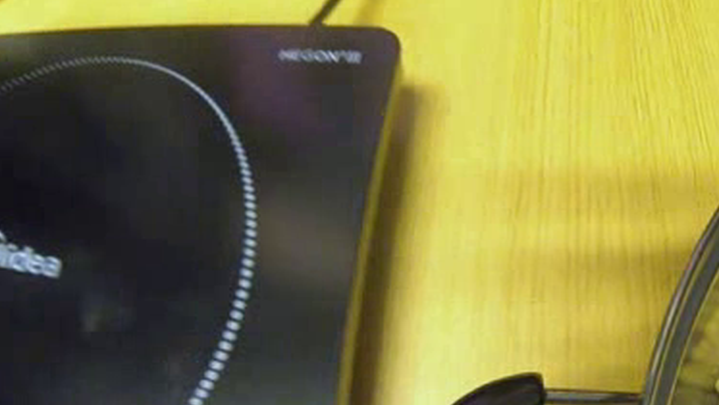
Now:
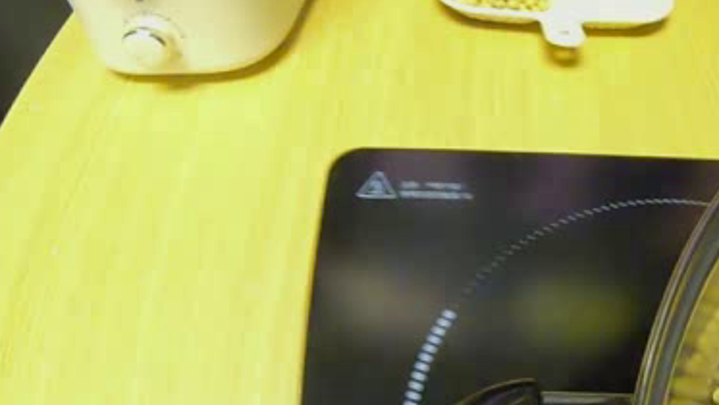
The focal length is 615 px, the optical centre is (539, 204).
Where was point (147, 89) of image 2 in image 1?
out of view
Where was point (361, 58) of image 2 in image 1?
out of view
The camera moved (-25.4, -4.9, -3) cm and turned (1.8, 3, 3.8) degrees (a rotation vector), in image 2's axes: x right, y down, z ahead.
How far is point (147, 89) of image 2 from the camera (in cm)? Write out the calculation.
Match in image 1: out of view, so can't triangulate
Estimated depth ≈ 28.9 cm
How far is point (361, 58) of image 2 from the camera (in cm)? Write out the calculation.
Match in image 1: out of view, so can't triangulate
Estimated depth ≈ 32.1 cm
